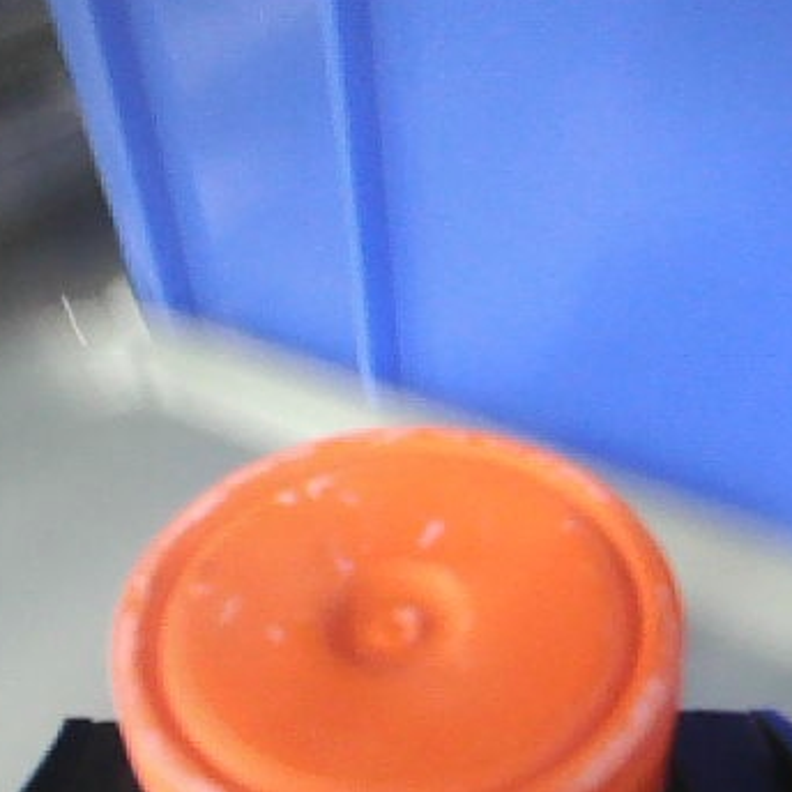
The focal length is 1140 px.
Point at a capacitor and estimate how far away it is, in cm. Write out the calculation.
Position in the image: (397, 661)
Edge pixels: (127, 750), (671, 750)
Apparent size = 671 − 127 = 544 px
Real size ≈ 3.7 cm
Depth = focal length × real size ÷ apparent size = 1140 × 3.7 ÷ 544 = 7.8 cm
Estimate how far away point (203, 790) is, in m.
0.07
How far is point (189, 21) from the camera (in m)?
0.23
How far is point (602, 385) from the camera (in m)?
0.23
